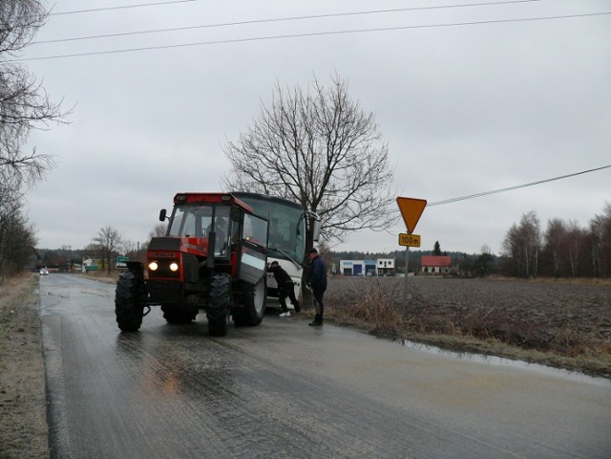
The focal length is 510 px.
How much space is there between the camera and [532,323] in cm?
1491

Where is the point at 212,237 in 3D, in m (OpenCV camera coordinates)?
(-1.81, 0.16, 10.02)

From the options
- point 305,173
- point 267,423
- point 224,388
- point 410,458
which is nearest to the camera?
point 410,458

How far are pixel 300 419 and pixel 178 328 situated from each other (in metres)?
6.82

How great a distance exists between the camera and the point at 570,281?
73750mm

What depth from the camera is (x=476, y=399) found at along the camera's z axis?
5645 mm

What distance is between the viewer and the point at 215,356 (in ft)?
25.4

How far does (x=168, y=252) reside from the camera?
31.2 feet

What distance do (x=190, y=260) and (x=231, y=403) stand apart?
4835 millimetres

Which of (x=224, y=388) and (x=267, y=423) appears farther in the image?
(x=224, y=388)

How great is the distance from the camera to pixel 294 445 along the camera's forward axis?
13.4 ft

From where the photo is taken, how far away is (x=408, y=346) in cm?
948

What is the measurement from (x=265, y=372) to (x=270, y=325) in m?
5.52

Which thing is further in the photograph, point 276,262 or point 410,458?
point 276,262

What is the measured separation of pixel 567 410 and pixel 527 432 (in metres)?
1.04

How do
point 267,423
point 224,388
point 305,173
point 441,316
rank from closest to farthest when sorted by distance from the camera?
point 267,423 → point 224,388 → point 441,316 → point 305,173

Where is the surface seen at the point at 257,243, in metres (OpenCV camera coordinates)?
(-1.12, 0.32, 11.99)

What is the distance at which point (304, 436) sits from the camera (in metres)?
4.30

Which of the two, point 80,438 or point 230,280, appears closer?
point 80,438

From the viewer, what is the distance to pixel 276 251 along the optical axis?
50.2 ft

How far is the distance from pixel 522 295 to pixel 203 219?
3073cm

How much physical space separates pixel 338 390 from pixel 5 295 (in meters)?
26.5

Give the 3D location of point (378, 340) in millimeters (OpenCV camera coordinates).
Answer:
(1439, 2191, 10141)
